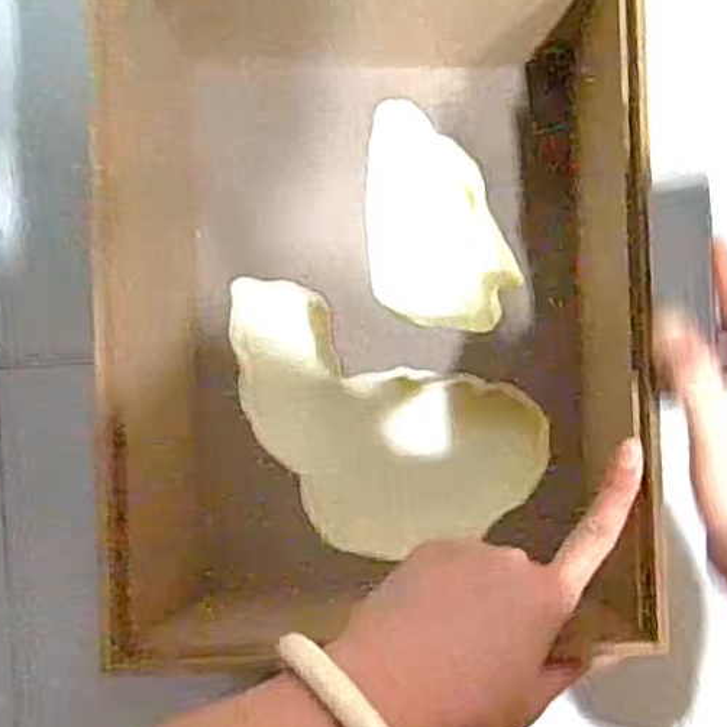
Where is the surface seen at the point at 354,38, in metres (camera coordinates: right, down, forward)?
(-0.003, -0.188, 0.540)

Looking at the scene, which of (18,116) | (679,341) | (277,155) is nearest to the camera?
(679,341)

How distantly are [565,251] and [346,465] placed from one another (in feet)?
0.612

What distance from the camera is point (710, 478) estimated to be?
1.140ft

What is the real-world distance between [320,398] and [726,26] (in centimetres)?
38.1

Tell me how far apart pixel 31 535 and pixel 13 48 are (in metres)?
0.313

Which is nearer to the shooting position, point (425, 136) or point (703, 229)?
point (703, 229)

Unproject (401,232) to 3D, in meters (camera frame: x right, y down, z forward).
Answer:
(0.025, -0.079, 0.550)

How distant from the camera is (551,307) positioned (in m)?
0.528

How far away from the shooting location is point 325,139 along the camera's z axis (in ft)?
1.801

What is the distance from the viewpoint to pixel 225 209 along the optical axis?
53.1 cm

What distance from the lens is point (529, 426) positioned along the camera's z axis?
54.3 cm

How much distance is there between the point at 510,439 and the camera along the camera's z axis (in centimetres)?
54.6

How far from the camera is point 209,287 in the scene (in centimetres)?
52.5

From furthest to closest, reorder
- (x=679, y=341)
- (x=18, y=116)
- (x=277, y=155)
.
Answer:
(x=18, y=116), (x=277, y=155), (x=679, y=341)

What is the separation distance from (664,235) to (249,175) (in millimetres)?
260

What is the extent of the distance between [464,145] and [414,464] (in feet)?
0.647

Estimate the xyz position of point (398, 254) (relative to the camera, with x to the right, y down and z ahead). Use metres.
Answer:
(0.023, -0.066, 0.549)

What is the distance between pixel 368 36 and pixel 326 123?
0.055 metres

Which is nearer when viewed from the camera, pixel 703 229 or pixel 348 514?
pixel 703 229

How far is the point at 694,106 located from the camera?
61.6 centimetres

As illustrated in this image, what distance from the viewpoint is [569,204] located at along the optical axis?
524 millimetres

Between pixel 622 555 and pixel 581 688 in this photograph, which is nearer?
pixel 622 555
